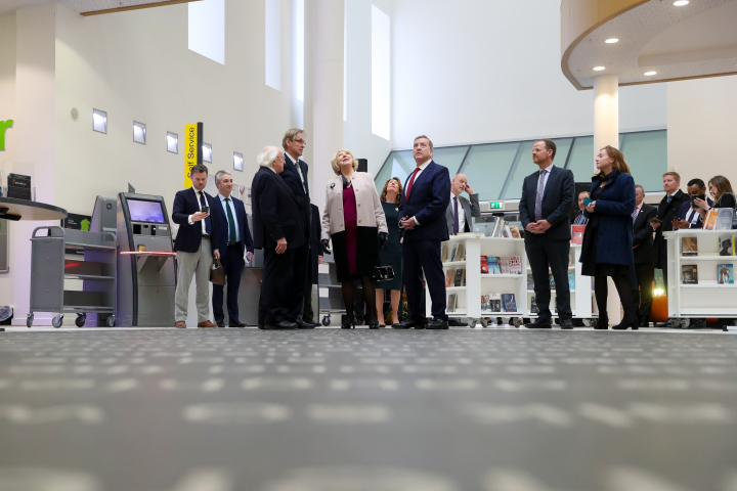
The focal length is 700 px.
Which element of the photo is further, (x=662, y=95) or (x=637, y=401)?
(x=662, y=95)

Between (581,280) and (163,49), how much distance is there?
6.08 m

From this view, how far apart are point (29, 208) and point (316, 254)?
2.15m

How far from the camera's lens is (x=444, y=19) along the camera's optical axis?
51.3ft

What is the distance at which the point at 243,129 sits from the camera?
10.7 meters

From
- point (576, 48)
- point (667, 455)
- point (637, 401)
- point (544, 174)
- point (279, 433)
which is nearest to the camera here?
point (667, 455)

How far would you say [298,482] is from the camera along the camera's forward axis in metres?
0.40

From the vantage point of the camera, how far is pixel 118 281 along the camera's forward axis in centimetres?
740

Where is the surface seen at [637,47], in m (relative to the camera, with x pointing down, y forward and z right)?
(-2.14, 7.54, 2.90)

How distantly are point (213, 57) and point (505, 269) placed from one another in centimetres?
596

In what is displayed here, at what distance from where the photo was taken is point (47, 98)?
756 centimetres

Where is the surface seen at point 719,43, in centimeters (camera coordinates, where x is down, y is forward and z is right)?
(-234, 809, 406)

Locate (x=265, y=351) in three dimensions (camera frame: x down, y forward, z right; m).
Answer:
(0.31, 2.07, -0.30)

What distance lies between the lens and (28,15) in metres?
7.71

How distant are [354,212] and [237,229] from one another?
196 cm

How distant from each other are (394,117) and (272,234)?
11.8 meters

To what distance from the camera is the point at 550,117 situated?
14406 mm

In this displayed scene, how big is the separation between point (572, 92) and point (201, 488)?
48.9 ft

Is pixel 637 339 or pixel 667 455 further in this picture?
pixel 637 339

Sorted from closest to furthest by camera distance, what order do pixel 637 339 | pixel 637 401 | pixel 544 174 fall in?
pixel 637 401, pixel 637 339, pixel 544 174

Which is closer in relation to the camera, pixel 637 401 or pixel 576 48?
pixel 637 401

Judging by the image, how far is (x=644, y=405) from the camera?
0.78 m

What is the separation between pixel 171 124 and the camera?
9.23 m
